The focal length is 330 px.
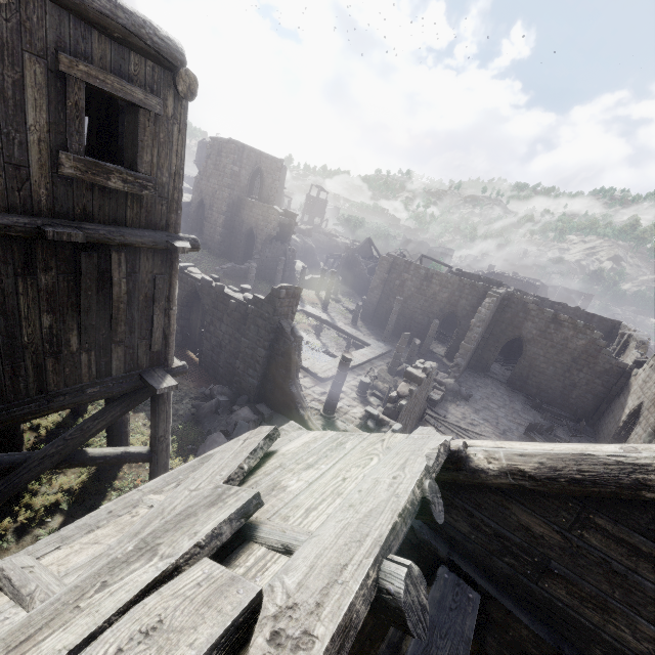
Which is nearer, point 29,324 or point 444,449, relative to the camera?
point 444,449

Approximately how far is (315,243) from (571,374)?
1972 inches

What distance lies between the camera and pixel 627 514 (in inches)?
103

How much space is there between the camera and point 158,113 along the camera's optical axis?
5043 millimetres

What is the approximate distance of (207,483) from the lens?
2.73 meters

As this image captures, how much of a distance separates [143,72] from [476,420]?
20.8 m

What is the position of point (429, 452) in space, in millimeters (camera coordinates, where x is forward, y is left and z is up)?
(2746, -854, -1051)

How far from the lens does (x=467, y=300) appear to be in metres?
27.1

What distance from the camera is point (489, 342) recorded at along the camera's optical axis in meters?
26.5

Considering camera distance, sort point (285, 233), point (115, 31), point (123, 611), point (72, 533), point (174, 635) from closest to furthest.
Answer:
point (174, 635), point (123, 611), point (72, 533), point (115, 31), point (285, 233)

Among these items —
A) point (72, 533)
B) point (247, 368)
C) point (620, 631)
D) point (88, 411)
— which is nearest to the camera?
point (72, 533)

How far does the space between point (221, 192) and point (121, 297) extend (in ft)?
96.2

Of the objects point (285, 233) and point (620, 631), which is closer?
point (620, 631)

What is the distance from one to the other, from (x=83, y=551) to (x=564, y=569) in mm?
3839

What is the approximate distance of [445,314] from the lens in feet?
92.6

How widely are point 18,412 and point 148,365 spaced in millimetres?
2082

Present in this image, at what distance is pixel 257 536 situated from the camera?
6.80 feet

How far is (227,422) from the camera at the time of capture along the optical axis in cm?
1217

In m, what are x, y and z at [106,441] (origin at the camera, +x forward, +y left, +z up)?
(9.26, 6.23, -3.23)

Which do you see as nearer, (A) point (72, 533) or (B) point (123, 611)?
(B) point (123, 611)

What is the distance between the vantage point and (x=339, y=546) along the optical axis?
172 centimetres

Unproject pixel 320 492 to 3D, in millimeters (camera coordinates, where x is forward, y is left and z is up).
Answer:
(2531, 51, -1277)

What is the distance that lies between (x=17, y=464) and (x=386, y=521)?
21.9 feet
